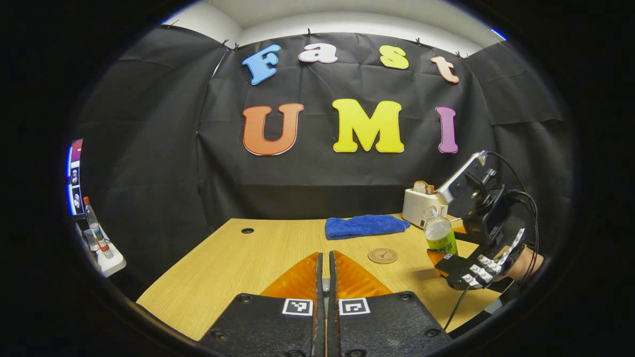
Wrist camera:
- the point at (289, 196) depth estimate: 29.9 inches
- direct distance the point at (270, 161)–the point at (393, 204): 24.4 inches
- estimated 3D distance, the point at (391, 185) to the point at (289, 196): 18.6 inches
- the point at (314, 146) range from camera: 29.9 inches
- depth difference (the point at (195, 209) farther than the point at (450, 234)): 18.7 inches
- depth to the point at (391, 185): 29.0 inches
